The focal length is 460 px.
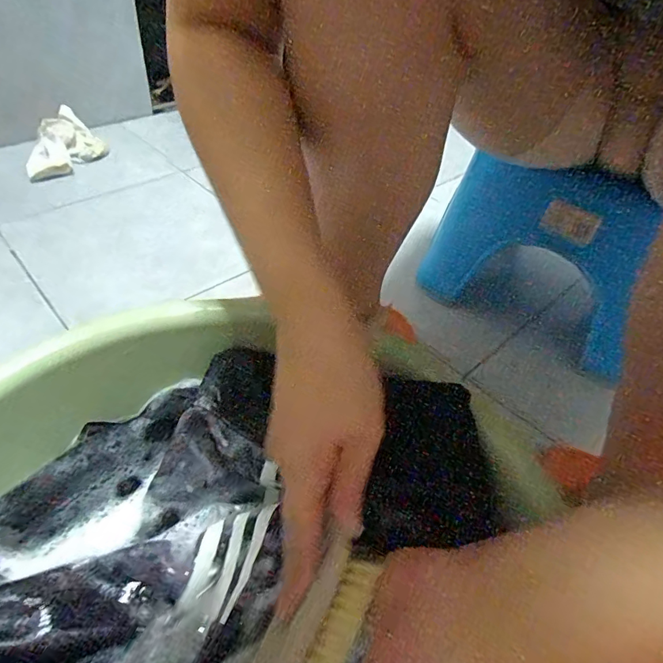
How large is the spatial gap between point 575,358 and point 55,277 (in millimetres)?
595

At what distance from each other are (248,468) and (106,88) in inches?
34.23

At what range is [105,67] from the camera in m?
0.843

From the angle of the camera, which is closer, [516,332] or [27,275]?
[516,332]

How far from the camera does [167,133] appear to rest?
0.870 m

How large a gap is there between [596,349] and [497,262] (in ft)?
0.470

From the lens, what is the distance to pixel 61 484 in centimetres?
28.9

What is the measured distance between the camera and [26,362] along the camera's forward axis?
0.304 meters

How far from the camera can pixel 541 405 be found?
1.518 feet

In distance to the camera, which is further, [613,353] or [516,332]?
[516,332]

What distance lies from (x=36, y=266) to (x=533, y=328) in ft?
1.962

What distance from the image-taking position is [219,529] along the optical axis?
30.4cm

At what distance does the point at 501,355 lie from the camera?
514mm

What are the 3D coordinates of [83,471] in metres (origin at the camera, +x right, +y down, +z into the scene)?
(-0.161, 0.091, 0.296)

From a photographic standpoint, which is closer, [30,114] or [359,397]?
[359,397]

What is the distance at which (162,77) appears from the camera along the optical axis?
3.323 ft

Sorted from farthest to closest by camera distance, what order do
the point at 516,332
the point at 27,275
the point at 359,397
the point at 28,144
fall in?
the point at 28,144
the point at 27,275
the point at 516,332
the point at 359,397

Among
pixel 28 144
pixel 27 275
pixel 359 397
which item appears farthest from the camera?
pixel 28 144

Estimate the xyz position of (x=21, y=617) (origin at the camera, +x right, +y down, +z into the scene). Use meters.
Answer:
(-0.172, 0.159, 0.253)

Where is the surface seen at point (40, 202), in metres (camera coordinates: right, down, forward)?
(-0.436, -0.195, 0.676)

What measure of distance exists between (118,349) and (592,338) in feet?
1.361

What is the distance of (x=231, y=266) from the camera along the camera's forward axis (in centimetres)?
59.5

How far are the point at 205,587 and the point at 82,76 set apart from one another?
91.0cm
